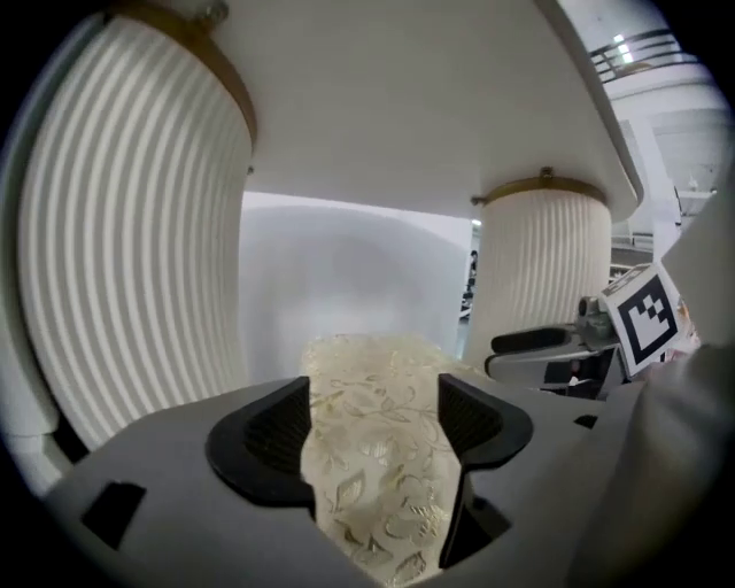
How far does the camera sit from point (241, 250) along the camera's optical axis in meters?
0.442

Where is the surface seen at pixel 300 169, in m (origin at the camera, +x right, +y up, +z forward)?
(-0.130, 0.228, 0.266)

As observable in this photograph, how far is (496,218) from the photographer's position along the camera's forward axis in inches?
10.87

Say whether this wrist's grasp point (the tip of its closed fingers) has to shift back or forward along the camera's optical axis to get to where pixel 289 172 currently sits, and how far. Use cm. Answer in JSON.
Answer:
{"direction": "forward", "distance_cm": 16.5}

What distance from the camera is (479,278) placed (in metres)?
0.335

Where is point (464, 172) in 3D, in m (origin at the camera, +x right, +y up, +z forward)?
(0.158, 0.204, 0.238)

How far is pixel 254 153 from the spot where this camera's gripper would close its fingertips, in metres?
0.340

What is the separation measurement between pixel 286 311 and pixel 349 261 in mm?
262

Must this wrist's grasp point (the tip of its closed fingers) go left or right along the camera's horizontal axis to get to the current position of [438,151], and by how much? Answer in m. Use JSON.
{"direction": "right", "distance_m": 0.087}

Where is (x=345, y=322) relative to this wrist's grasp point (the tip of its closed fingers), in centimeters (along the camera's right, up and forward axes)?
(-9.7, -4.7, 48.3)

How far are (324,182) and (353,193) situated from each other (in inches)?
3.20

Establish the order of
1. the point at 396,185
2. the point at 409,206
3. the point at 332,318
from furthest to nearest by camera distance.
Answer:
the point at 332,318 > the point at 409,206 > the point at 396,185

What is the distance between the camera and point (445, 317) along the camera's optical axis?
2.350 feet

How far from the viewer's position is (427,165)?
0.241 meters

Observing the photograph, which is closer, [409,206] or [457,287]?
[409,206]

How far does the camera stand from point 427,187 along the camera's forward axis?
32.0cm

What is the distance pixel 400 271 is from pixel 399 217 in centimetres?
18.7

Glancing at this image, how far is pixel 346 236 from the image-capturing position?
20.66 inches

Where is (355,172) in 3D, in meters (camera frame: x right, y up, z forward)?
(-0.029, 0.224, 0.284)

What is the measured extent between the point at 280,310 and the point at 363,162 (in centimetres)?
47.4

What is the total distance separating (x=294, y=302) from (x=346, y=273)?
190 millimetres

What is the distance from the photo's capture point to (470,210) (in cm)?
39.9

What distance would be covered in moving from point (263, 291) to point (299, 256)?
0.512ft

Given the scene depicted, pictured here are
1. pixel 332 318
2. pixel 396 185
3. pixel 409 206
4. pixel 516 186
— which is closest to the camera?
pixel 516 186

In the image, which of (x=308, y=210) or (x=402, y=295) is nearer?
(x=308, y=210)

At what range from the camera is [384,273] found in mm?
593

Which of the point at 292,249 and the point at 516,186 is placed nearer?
the point at 516,186
